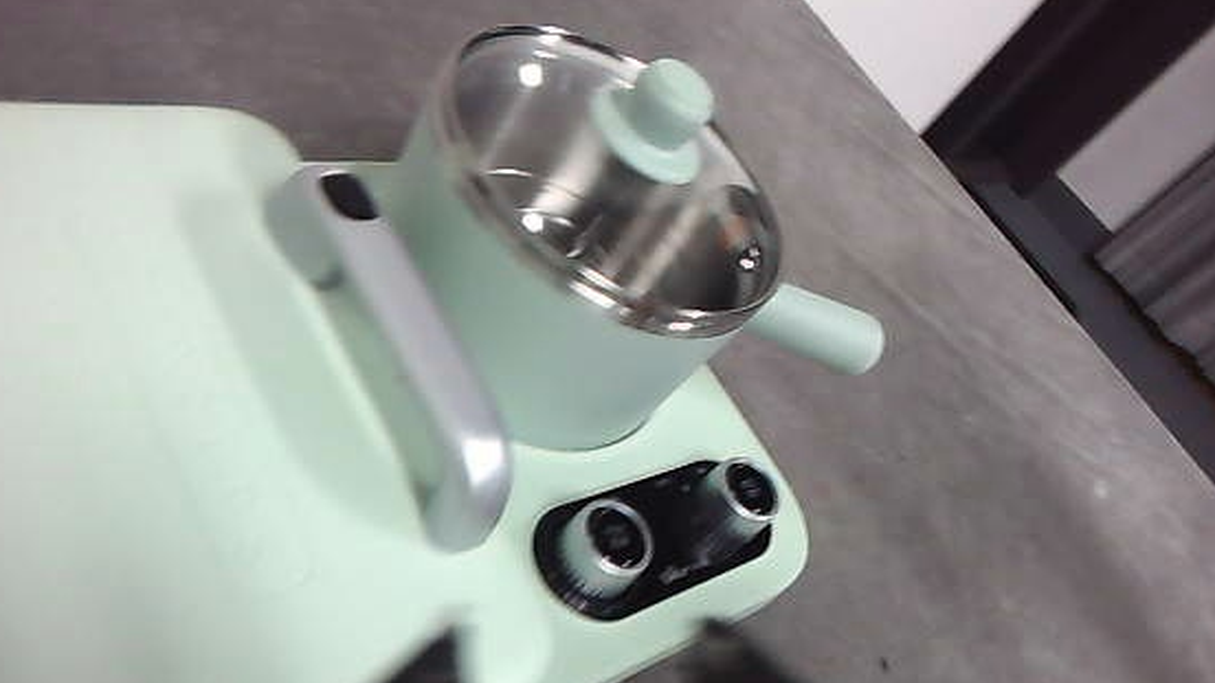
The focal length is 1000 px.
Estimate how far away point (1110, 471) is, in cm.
77.3
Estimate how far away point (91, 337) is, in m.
0.298
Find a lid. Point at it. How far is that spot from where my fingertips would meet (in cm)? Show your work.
Where the fingertips would meet: at (591, 651), depth ≈ 12.3 cm
Lid: at (594, 157), depth ≈ 38.6 cm
Forward = object depth - fingertip depth = 38.6 - 12.3 = 26.3 cm
Right of the fingertips ≈ 0.3 cm
Down from the fingertips ≈ -12.8 cm
Distance = √(forward² + right² + down²) = √(26.3² + 0.3² + (-12.8)²) = 29.3 cm
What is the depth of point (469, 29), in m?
0.684
